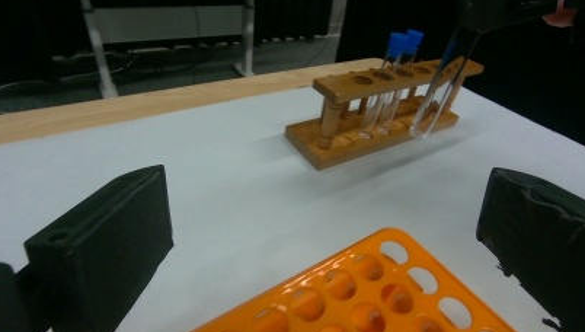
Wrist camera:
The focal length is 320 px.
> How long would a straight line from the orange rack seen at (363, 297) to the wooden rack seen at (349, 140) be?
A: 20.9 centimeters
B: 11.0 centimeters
A
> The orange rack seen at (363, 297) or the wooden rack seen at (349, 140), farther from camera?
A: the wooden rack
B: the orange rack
A
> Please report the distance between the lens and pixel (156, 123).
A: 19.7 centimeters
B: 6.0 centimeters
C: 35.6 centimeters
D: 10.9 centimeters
C
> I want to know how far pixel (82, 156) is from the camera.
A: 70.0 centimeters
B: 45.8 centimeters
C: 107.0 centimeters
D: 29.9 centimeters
D
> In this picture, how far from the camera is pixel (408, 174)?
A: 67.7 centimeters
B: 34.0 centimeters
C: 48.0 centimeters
B
